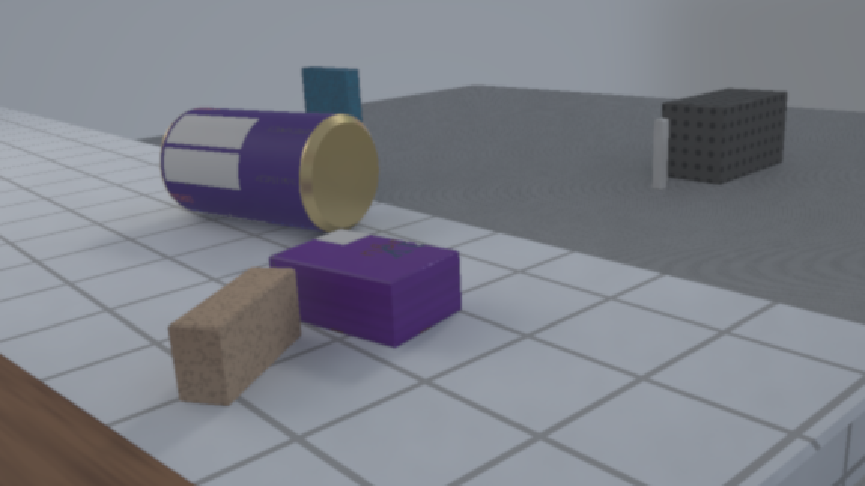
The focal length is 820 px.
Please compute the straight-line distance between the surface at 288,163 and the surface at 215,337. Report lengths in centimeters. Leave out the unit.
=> 18.3
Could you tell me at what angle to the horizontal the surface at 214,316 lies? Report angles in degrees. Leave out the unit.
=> 0
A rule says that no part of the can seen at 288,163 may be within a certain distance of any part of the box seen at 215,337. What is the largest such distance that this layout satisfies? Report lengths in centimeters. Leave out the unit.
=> 11.4
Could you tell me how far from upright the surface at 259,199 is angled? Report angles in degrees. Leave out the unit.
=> 18
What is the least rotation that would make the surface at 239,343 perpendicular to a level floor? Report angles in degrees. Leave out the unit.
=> 0
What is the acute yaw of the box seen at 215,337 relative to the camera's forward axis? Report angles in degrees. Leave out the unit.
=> 16
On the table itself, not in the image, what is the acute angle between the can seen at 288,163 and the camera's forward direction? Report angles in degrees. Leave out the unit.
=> 56
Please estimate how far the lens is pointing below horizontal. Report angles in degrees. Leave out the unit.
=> 17
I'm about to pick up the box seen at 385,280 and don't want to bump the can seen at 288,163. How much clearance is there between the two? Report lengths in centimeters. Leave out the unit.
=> 6.5
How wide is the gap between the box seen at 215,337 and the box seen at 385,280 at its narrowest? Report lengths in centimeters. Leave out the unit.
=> 1.0
